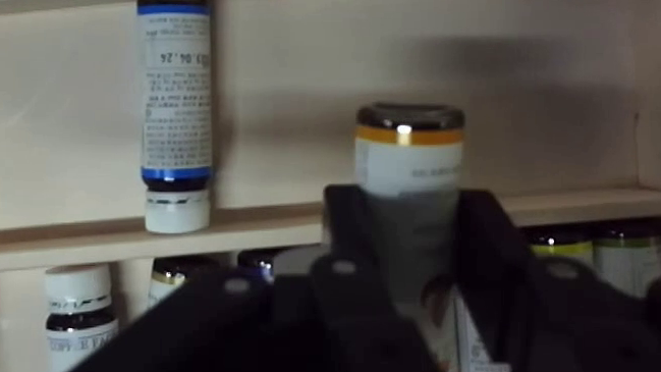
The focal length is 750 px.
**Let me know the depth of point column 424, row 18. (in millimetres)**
261 millimetres.

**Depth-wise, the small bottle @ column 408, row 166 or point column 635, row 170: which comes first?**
The small bottle @ column 408, row 166.

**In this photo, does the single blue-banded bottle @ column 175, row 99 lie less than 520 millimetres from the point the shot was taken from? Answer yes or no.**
Yes.

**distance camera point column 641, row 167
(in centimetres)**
27.2 centimetres.

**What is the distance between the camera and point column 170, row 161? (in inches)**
9.4 inches.

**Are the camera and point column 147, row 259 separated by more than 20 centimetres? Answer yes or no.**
Yes.

